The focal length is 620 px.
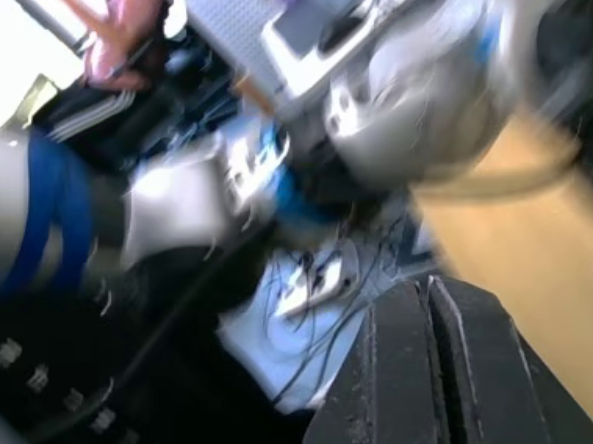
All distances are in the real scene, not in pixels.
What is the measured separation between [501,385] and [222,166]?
0.275 meters

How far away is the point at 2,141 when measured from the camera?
29.4cm

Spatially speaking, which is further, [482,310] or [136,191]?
[136,191]

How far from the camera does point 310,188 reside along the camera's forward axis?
0.935 feet

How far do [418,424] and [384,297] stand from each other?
0.026 meters

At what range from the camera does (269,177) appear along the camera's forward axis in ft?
0.966

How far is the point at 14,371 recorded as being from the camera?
673 millimetres

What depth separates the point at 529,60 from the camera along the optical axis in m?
0.178

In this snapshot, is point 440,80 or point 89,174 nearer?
point 440,80

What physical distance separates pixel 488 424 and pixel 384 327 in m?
0.020

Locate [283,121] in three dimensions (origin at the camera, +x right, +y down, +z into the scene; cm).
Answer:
(-0.5, -5.0, 30.6)

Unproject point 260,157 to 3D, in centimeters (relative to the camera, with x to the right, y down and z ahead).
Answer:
(-1.7, -3.2, 30.7)

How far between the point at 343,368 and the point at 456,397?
0.55 inches

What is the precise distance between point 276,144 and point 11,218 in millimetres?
120

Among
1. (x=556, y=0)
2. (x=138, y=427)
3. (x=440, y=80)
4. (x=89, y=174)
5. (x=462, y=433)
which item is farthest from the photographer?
(x=138, y=427)

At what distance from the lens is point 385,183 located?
28.0 centimetres

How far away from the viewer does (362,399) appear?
2.68 inches

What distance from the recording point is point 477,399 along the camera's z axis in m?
0.064

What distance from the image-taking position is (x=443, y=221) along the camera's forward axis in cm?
50.8

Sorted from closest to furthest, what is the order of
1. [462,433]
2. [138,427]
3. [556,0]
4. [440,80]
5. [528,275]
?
1. [462,433]
2. [556,0]
3. [440,80]
4. [528,275]
5. [138,427]

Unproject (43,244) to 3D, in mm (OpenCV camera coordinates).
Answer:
(-113, 10, 290)

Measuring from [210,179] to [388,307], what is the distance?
25.3cm

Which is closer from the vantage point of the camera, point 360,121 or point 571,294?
point 360,121
